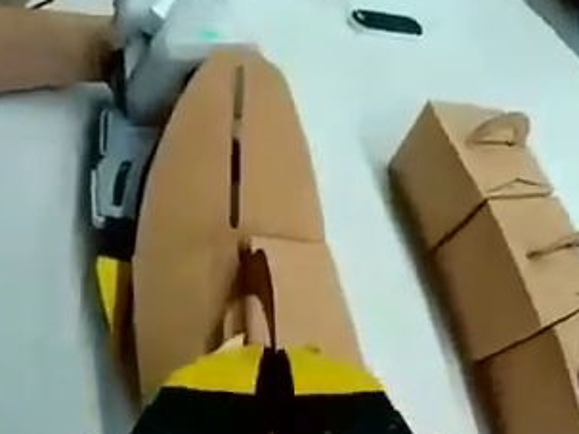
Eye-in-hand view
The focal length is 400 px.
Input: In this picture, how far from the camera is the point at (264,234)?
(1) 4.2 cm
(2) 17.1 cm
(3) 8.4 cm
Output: 2
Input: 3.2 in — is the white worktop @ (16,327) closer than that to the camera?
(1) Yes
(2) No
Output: 2
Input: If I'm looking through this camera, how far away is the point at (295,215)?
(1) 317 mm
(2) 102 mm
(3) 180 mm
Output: 3
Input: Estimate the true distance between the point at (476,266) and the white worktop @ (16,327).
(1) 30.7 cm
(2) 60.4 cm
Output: 1
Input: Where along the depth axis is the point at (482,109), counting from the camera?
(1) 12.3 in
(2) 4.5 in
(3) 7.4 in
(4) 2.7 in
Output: 1
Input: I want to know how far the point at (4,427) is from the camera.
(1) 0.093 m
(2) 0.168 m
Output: 2
